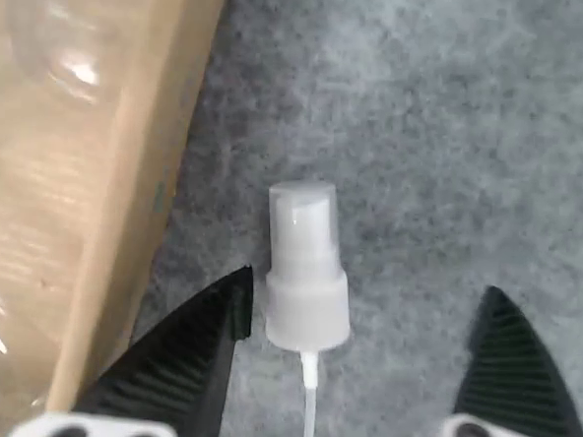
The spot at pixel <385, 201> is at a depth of 13.1 centimeters.
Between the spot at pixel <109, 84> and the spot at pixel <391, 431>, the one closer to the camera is the spot at pixel <109, 84>.
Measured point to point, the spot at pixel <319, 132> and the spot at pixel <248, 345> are 6.9 centimeters apart.
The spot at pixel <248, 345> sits 13.9 centimeters from the camera.
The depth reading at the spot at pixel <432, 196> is 13.1 centimeters.
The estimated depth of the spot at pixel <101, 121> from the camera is 12.1 centimeters.
